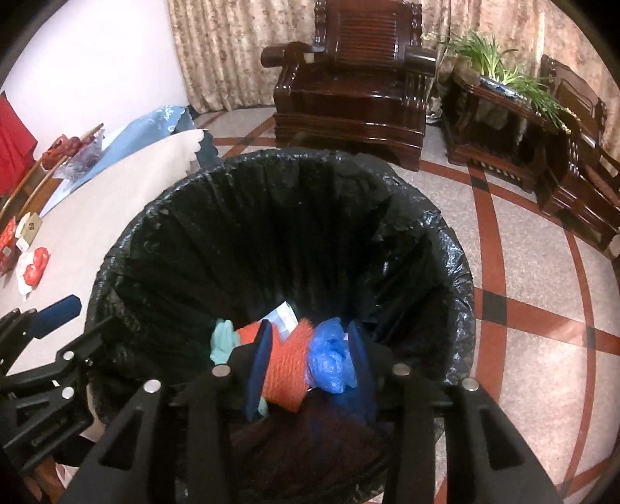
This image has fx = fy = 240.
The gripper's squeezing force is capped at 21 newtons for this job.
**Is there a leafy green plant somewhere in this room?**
Yes, a leafy green plant sits on a small wooden stand near the curtains.

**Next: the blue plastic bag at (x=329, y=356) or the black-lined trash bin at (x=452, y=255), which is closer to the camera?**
the black-lined trash bin

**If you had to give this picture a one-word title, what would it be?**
Trash

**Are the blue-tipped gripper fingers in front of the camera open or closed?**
They are open.

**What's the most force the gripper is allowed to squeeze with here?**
The gripper may squeeze with at most 21 newtons.

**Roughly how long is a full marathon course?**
About 42.2 kilometres

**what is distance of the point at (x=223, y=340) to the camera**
32.0 cm

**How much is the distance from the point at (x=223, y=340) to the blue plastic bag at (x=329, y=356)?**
15.7 cm

